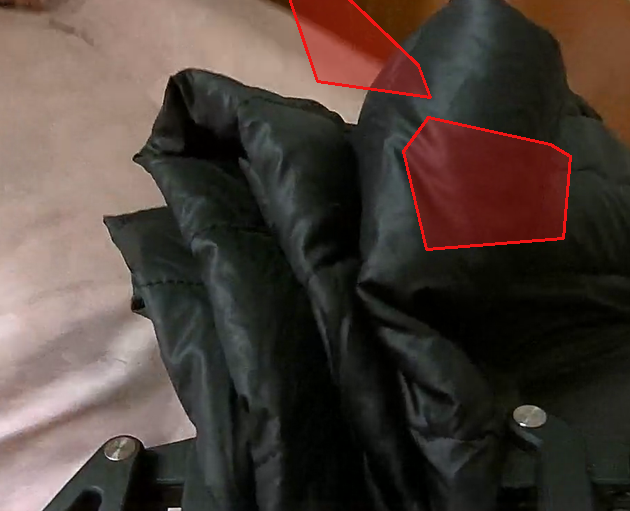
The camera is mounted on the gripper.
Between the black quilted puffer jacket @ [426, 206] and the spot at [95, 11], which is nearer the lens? black quilted puffer jacket @ [426, 206]
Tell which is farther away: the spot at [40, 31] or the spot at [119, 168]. spot at [40, 31]
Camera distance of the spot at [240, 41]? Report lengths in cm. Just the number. 43.6
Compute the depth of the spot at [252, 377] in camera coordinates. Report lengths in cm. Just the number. 7.5
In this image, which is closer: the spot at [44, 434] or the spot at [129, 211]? spot at [44, 434]
